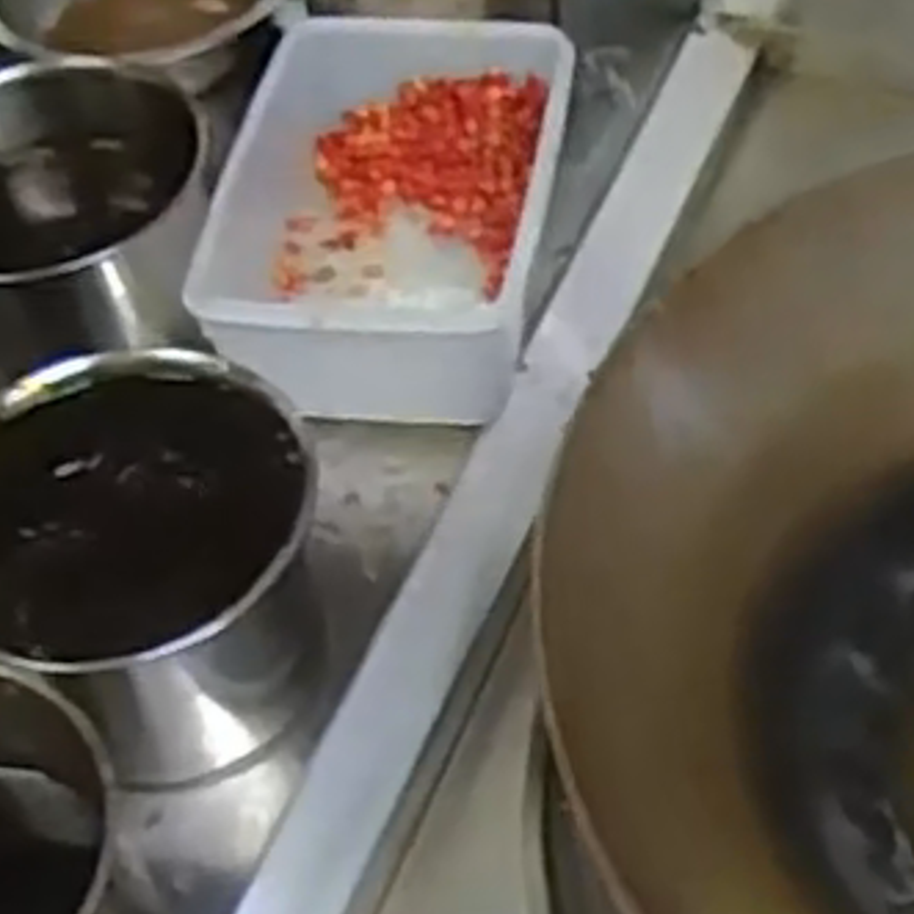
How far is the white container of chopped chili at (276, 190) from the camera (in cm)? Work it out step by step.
Edge pixels: (379, 22), (379, 424)
Real span: about 20.2 cm
Span in the image = 424 - 22 = 402 px
Focal length: about 1640 px
Depth = focal length * real span / span in the image = 1640 * 20.2 / 402 = 82.4 cm
